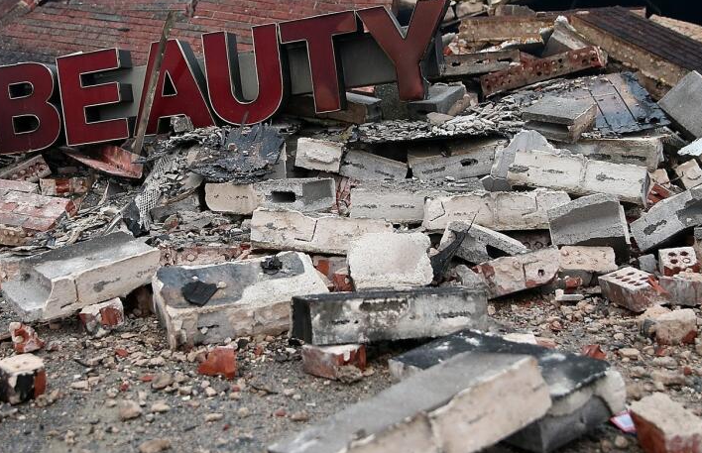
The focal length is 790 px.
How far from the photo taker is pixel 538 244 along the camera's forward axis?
5577 mm

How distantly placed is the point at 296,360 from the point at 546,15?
25.5ft

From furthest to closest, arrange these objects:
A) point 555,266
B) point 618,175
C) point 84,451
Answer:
point 618,175
point 555,266
point 84,451

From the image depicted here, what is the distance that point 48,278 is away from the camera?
4549 millimetres

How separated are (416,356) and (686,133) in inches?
196

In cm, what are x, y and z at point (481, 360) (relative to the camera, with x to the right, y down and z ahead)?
(49, 50, 296)

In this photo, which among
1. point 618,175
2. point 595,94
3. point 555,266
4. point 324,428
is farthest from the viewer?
point 595,94

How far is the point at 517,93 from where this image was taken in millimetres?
8212

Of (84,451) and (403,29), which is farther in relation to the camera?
(403,29)

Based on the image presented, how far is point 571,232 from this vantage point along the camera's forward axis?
541 cm

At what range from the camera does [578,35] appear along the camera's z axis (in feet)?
30.4

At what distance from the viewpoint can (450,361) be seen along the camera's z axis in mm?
3040

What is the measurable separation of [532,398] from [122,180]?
623 cm

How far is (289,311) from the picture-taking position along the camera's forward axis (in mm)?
4323

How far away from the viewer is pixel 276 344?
13.8ft

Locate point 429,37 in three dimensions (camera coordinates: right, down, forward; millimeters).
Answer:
(788, -1894, 7861)

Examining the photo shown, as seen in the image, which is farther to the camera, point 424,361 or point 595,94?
point 595,94

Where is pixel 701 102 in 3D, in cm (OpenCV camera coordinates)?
(325, -115, 728)

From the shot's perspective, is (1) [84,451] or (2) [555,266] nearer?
(1) [84,451]

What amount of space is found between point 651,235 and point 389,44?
11.7ft

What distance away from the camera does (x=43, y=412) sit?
3622 millimetres

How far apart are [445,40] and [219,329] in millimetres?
7946

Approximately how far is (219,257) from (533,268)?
83.0 inches
